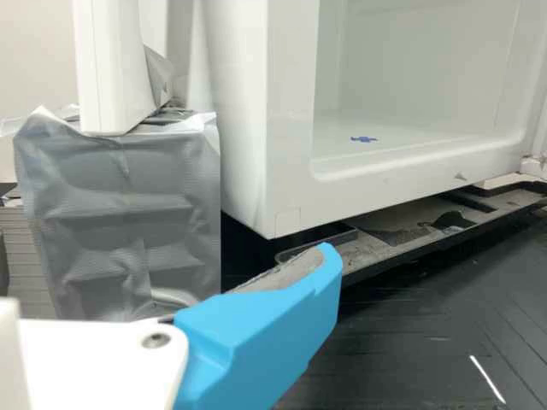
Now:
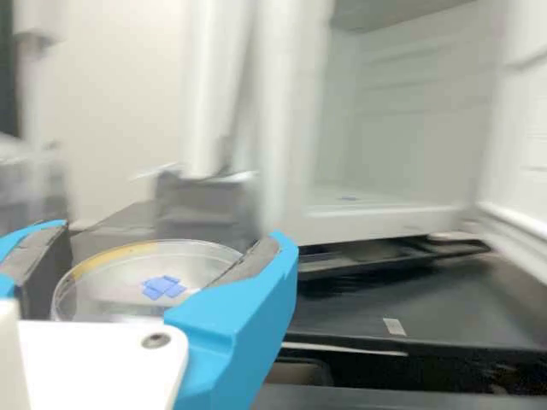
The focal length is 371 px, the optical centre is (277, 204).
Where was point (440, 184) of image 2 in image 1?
[488, 108]
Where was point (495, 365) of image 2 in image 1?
out of view
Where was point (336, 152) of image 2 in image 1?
[332, 72]
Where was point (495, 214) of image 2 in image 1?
out of view
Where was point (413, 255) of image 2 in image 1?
[472, 223]
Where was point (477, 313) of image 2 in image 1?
out of view
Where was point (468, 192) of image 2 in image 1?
[532, 117]
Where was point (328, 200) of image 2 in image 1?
[336, 144]
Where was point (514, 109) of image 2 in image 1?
out of view
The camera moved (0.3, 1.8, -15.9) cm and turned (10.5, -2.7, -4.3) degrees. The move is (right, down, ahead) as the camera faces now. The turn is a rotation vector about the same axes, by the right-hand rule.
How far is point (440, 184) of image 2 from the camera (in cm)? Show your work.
In image 1: (488, 108)
Lens distortion: small
Corrected for the turn = (488, 108) rotated by (-10.5, 2.7, 4.3) degrees = (510, 193)
Disparity in x = 510 − 440 = 70 px
Pixels from centre = 510 − 277 = 233 px
Depth = (focal length × move right − pixels from centre × move ahead) ÷ disparity = (371 × 0.3 − 233 × (-15.9)) ÷ 70 = (111.3 − (-3704.7)) ÷ 70 = 3816 ÷ 70 = 54.5 cm
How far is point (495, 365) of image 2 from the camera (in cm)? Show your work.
In image 1: out of view, so can't triangulate
Depth by eye ≈ 29.3 cm
